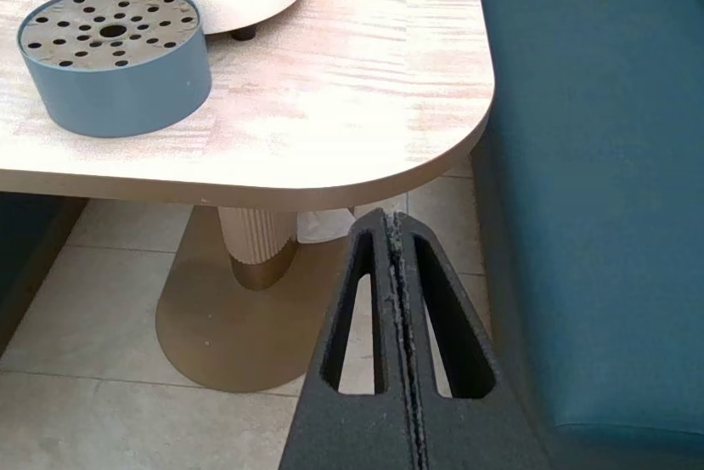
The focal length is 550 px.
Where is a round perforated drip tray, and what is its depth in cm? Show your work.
Pixel: (119, 25)
Endpoints: (19, 40), (197, 15)
Size in the image = √((197 - 19)² + (40 - 15)²) = 180 px
True size ≈ 11.7 cm
Depth = focal length × true size / size in the image = 550 × 11.7 / 180 = 35.8 cm
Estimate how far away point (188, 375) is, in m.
1.060
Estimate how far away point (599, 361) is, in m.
0.591
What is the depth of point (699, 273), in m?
0.664
